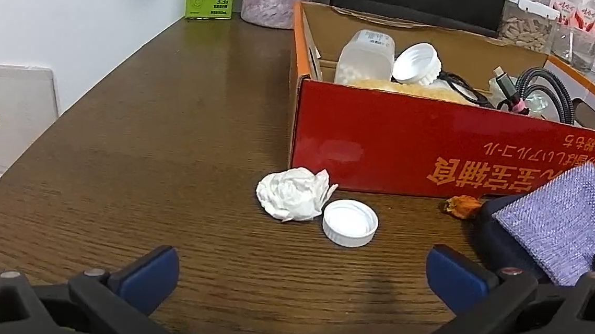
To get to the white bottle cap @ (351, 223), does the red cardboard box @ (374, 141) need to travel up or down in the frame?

down

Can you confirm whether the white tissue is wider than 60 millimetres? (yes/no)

no

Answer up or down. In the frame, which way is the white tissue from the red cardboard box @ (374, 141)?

down

